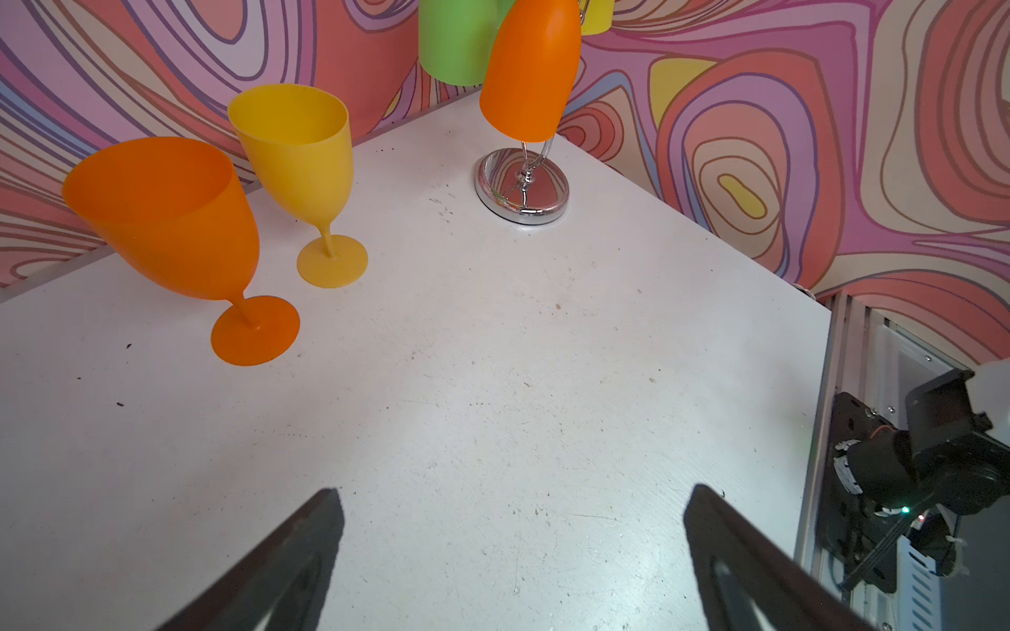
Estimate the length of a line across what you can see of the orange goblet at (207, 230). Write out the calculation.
Real size ≈ 7.8 cm
Edge pixels: (156, 282), (244, 195)
Apparent size = sqrt((244 - 156)^2 + (282 - 195)^2) = 124 px
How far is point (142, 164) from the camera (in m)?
0.238
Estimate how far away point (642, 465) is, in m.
0.357
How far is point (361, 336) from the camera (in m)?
0.372
